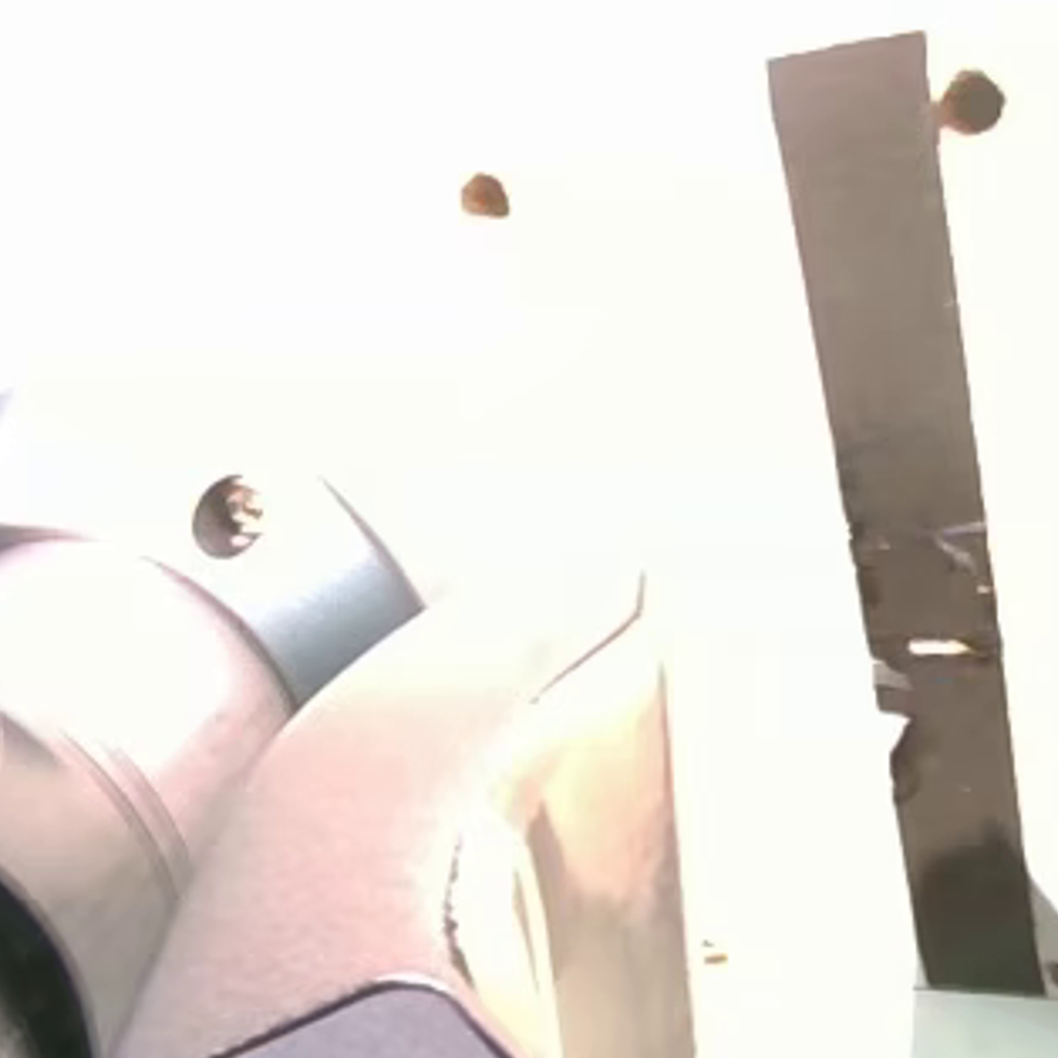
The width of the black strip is 0.019m.
